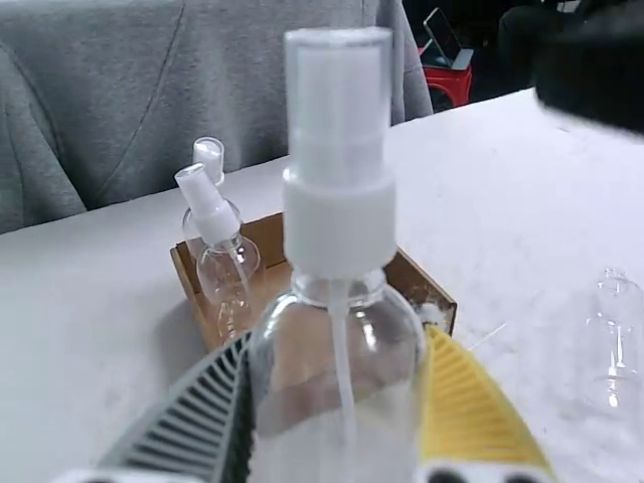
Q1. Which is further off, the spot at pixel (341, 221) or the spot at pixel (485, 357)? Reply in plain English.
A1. It's the spot at pixel (485, 357).

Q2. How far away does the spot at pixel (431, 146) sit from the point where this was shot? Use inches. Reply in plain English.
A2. The depth is 22.5 inches.

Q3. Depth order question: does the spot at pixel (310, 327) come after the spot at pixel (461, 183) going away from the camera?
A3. No

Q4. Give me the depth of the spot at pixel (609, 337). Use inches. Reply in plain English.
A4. Around 13.0 inches.

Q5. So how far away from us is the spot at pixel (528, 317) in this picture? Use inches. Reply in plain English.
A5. Somewhere near 13.7 inches.

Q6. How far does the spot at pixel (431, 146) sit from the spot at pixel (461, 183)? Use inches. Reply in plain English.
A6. roughly 3.6 inches

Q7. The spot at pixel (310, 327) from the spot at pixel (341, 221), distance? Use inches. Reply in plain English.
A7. Around 1.3 inches, point to point.

